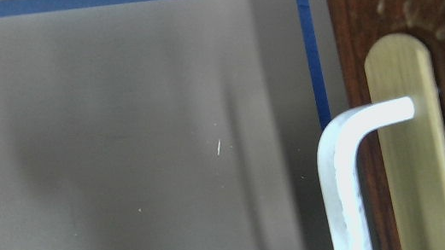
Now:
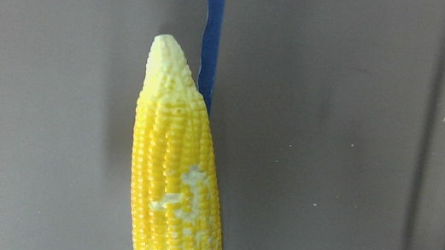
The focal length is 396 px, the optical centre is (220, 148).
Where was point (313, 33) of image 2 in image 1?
[54, 122]
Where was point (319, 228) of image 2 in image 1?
out of view
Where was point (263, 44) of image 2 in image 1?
[6, 150]
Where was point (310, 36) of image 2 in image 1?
[53, 126]
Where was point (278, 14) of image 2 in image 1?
[10, 117]
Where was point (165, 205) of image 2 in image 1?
out of view
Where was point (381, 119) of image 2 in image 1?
[158, 175]
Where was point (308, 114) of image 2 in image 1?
[83, 198]
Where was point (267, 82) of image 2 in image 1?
[26, 184]
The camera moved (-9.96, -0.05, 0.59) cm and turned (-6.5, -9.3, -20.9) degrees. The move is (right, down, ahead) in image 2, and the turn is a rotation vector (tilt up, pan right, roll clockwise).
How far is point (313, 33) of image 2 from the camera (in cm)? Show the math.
In image 1: (54, 122)
Lens distortion: small
Corrected for the turn = (54, 122) rotated by (6.5, 9.3, 20.9) degrees = (149, 35)
Shift in x = 149 − 313 = -164 px
Pixels from centre = 149 − 220 = -71 px
Depth = (focal length × move right − pixels from centre × move ahead) ÷ shift = (396 × (-9.96) − (-71) × 0.59) ÷ (-164) = (-3944.16 − (-41.89)) ÷ (-164) = -3902.27 ÷ (-164) = 23.8 cm
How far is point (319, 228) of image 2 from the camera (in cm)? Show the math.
In image 1: out of view, so can't triangulate
Depth by eye ≈ 26.1 cm
